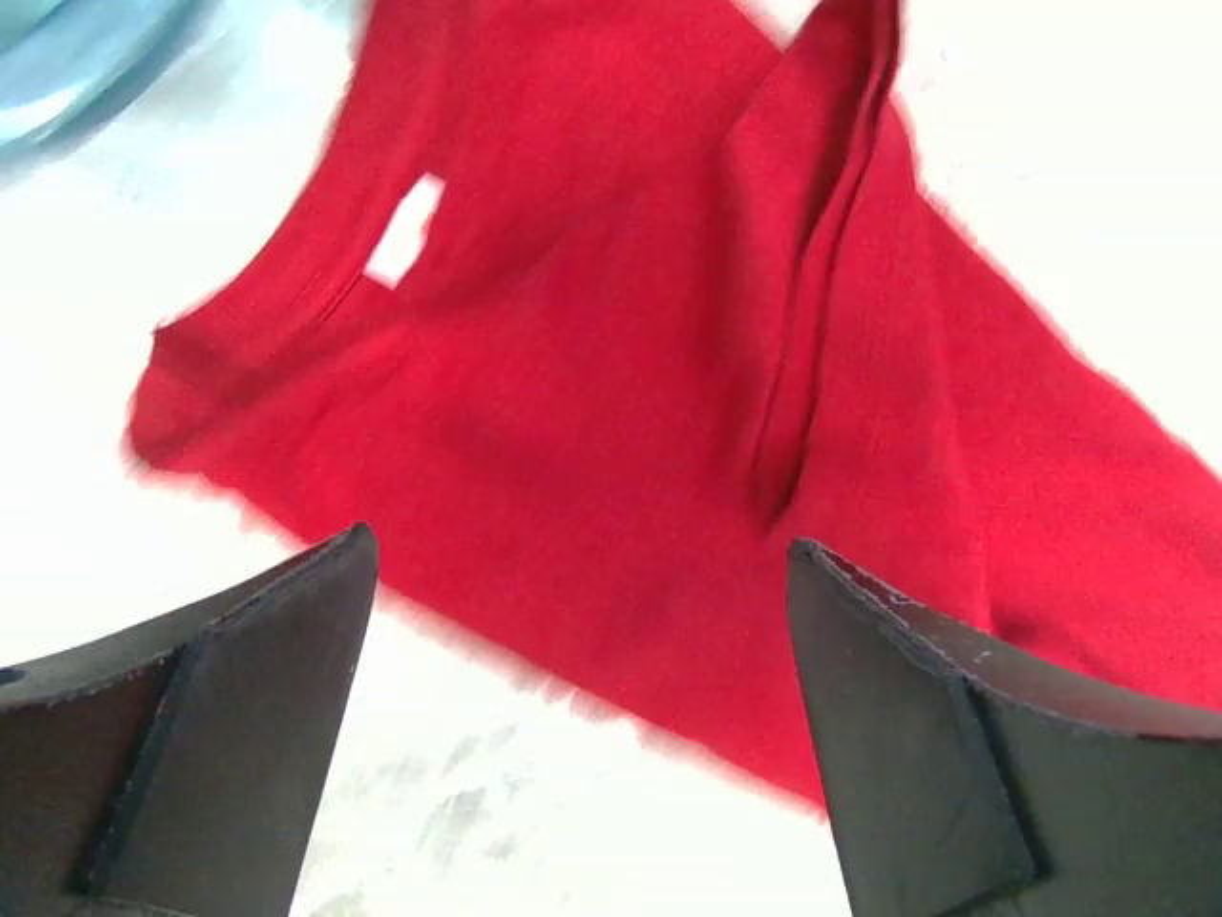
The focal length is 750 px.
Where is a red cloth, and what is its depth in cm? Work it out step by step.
Pixel: (690, 335)
Opposite edges: (598, 694), (898, 118)
Apparent size = sqrt((898 - 598)^2 + (694 - 118)^2) = 649 px
Physical size: about 22.3 cm
Depth = focal length * physical size / apparent size = 750 * 22.3 / 649 = 25.8 cm
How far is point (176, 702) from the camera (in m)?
0.083
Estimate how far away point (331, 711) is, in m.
0.127
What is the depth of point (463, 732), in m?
0.284
